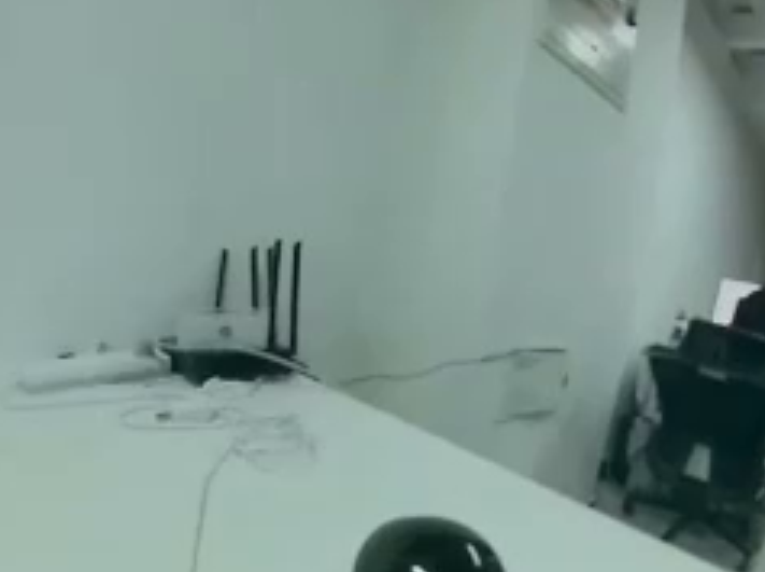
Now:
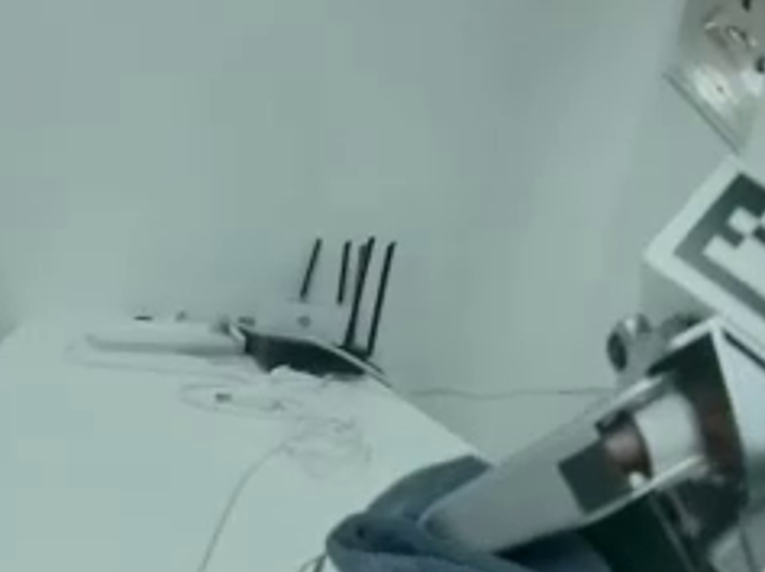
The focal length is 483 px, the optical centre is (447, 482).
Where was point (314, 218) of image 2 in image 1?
[218, 228]
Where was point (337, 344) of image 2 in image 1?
[261, 347]
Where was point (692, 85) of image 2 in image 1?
[565, 47]
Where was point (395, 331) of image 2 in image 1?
[313, 325]
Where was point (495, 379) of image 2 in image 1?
[417, 357]
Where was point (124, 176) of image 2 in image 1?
[24, 217]
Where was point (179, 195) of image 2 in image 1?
[81, 227]
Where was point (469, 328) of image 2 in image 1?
[384, 312]
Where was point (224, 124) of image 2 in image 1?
[115, 150]
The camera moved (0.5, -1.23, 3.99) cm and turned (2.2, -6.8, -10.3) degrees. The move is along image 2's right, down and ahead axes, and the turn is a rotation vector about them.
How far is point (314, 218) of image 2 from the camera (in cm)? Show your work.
In image 1: (218, 228)
Lens distortion: too large to triangulate
Depth ≈ 86.6 cm
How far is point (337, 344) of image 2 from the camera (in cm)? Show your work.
In image 1: (261, 347)
Lens distortion: too large to triangulate
Depth ≈ 72.8 cm
